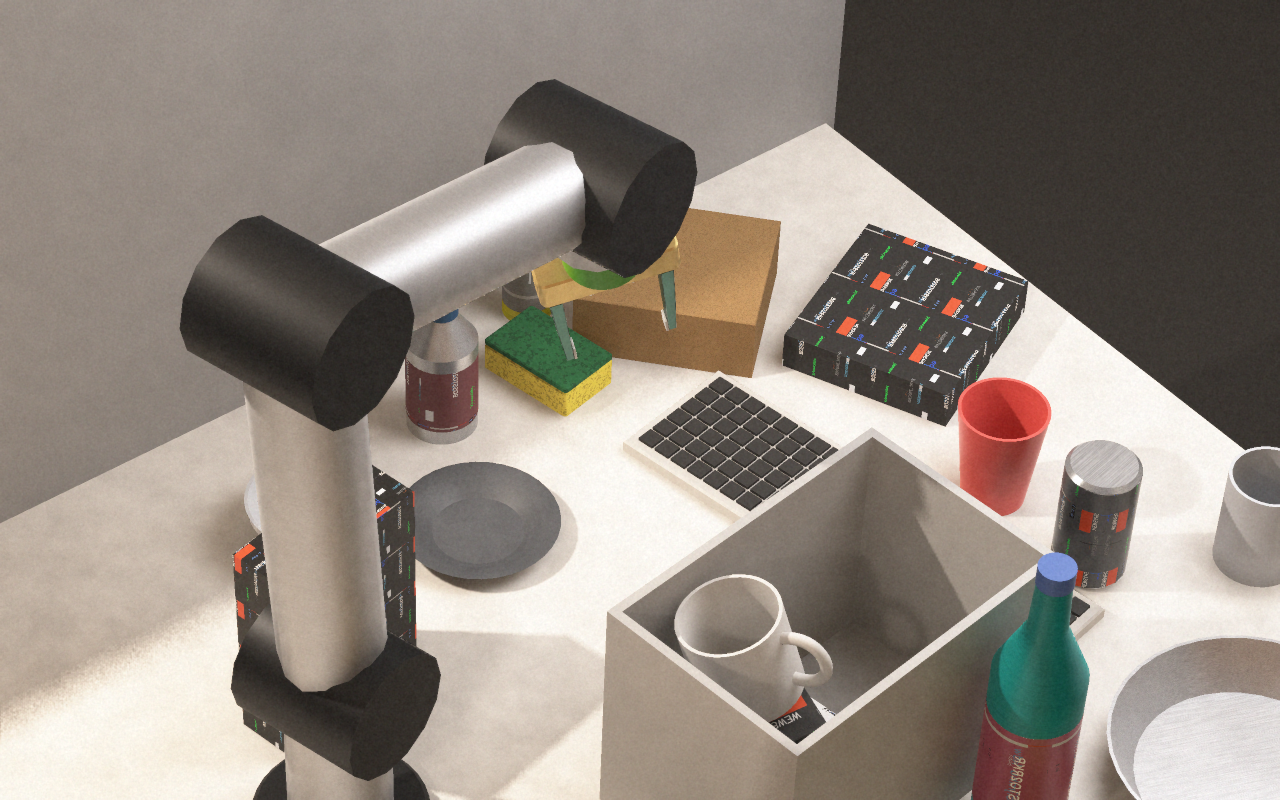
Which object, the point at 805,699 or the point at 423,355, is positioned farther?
the point at 423,355

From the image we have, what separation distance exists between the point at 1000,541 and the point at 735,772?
296mm

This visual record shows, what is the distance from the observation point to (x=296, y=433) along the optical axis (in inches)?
94.59

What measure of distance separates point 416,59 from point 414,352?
0.835 ft

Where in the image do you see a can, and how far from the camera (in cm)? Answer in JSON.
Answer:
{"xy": [1097, 510], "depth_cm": 294.4}

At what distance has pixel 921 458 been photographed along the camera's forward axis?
3125mm

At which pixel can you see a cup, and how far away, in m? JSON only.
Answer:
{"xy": [1000, 440], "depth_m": 2.996}

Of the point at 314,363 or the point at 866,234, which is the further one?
the point at 866,234

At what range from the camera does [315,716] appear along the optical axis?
2609 millimetres

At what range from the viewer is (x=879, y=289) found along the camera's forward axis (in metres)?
3.230

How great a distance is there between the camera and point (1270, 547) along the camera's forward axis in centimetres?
298.9

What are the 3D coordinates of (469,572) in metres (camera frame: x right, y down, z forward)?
(-0.145, 0.147, 2.983)

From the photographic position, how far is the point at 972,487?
3.057m

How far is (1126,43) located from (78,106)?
216.6 centimetres

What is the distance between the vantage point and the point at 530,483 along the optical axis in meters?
3.062

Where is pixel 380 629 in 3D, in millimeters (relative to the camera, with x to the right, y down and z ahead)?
(-192, 170, 2596)

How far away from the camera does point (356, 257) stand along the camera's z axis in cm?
238.2

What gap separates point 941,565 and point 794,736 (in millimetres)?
214

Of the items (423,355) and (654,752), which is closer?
(654,752)
